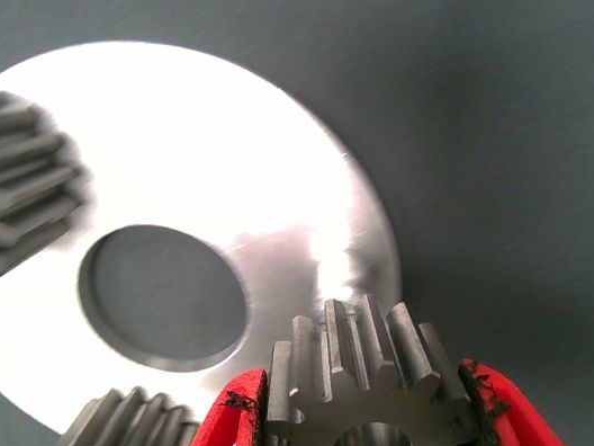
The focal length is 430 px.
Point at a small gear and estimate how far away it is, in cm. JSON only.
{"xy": [370, 416], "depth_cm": 7.9}
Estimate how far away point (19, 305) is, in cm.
12.9
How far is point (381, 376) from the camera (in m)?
0.077
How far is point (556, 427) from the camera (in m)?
0.152
